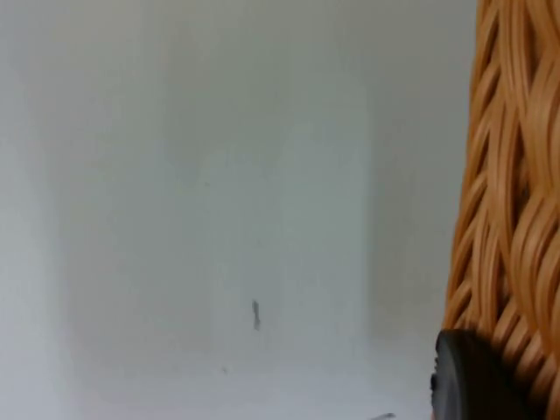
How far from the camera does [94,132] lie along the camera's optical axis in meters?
0.184

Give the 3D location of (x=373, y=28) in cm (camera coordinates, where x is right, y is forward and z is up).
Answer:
(3.5, 21.2, 7.5)

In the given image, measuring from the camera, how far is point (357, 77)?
0.215m

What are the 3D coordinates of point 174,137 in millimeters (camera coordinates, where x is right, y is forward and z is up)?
(-39, 194, 30)

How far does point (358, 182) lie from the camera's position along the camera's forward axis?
0.228m

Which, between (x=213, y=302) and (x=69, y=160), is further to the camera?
(x=213, y=302)

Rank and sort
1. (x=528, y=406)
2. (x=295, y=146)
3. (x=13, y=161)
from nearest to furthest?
1. (x=528, y=406)
2. (x=13, y=161)
3. (x=295, y=146)

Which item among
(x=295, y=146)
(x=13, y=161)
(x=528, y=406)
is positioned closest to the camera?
(x=528, y=406)

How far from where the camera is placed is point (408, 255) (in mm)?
249

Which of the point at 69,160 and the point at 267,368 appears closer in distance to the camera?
the point at 69,160

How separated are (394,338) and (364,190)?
0.254 ft

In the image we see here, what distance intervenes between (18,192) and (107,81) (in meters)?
0.047

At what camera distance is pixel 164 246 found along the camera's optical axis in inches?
7.99

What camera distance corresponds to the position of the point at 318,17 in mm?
201

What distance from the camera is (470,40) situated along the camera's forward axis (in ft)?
0.760

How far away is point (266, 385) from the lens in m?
0.237

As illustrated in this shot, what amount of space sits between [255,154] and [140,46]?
0.055m

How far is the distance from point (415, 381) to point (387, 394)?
0.016 meters

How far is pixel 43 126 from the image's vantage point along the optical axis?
0.582 ft

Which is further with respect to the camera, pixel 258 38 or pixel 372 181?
pixel 372 181

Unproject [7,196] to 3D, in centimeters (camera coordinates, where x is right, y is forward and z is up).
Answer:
(-9.1, 17.9, 0.8)

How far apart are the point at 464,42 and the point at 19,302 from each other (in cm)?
20.3

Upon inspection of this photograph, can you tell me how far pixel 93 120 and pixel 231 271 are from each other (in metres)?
0.077
